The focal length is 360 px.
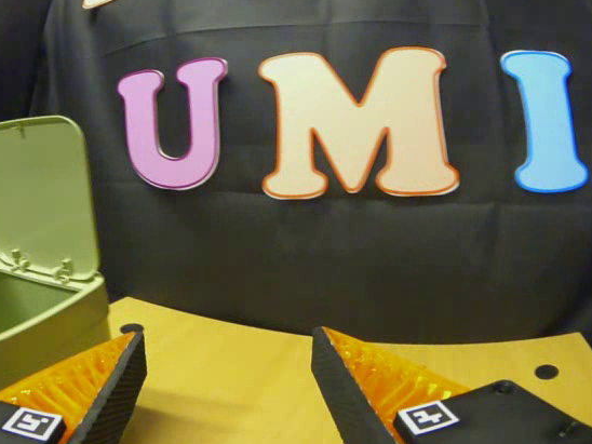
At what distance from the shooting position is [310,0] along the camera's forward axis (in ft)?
1.905

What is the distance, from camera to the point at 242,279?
2.386 ft

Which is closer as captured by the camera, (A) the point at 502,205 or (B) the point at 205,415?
(B) the point at 205,415

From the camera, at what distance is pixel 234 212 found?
0.697 m

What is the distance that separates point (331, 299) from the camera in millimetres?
692

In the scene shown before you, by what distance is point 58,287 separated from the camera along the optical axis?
317 mm

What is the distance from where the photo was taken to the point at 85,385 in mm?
95

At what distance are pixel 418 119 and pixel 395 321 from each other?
0.448 m

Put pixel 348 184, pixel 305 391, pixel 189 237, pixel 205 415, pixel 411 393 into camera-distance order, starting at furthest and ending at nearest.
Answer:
1. pixel 189 237
2. pixel 348 184
3. pixel 305 391
4. pixel 205 415
5. pixel 411 393

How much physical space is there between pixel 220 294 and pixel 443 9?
0.847 meters

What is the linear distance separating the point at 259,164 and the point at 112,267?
0.508 metres

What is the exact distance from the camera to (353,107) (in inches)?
23.90

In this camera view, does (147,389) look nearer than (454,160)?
Yes

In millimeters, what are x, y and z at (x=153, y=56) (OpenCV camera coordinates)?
(-318, -433, 661)

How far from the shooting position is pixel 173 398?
1.551 ft

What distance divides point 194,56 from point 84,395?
0.746 m

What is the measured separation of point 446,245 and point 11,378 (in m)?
0.677

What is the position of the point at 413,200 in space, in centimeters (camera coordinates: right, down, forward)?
(22.0, -4.0, 61.6)

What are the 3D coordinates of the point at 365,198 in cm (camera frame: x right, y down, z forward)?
(13.2, -4.7, 63.6)

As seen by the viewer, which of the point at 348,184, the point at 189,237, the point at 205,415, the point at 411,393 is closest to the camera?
the point at 411,393

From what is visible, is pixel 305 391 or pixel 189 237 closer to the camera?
pixel 305 391

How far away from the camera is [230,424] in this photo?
0.434m

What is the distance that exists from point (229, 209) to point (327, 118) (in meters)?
0.286
